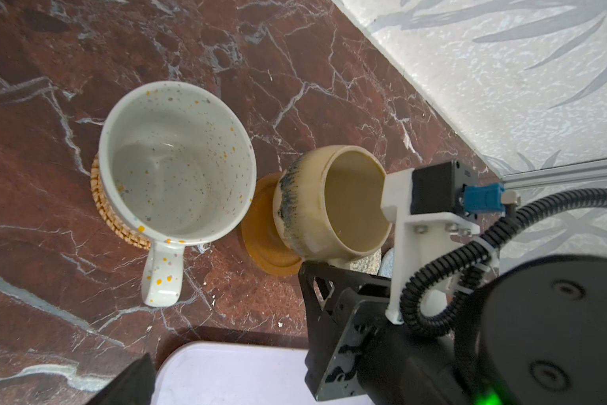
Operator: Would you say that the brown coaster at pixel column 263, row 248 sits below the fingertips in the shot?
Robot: No.
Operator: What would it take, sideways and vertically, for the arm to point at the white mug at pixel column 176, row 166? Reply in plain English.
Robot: 8.8 cm to the left and 2.3 cm up in the end effector's frame.
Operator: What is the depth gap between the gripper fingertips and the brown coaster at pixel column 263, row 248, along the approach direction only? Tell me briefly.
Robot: 18.0 cm from the fingertips.
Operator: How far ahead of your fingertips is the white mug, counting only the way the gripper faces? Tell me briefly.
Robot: I'd say 16.8 cm.
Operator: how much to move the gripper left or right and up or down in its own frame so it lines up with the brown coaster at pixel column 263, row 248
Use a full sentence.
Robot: It's 1.5 cm to the left and 6.4 cm down in the gripper's frame.
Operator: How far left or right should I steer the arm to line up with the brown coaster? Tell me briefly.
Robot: Probably 1.5 cm to the left.
